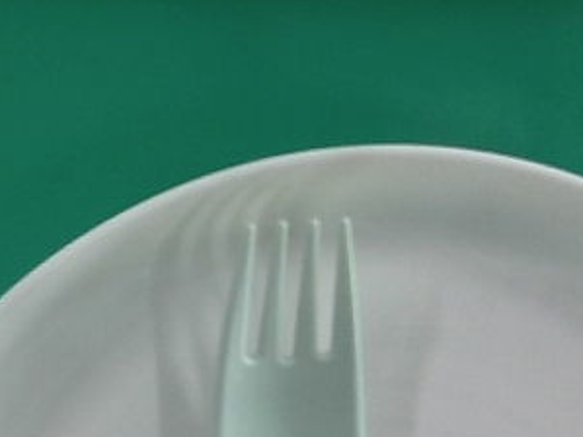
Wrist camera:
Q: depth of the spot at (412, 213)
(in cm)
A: Around 15.8 cm.
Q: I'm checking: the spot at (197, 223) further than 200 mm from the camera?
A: no
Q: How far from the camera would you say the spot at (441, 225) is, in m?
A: Estimated at 0.160 m.
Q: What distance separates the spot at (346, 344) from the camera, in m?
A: Close to 0.159 m.
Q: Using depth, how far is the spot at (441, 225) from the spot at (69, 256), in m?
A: 0.064 m or so.
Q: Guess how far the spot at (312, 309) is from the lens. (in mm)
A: About 160 mm.
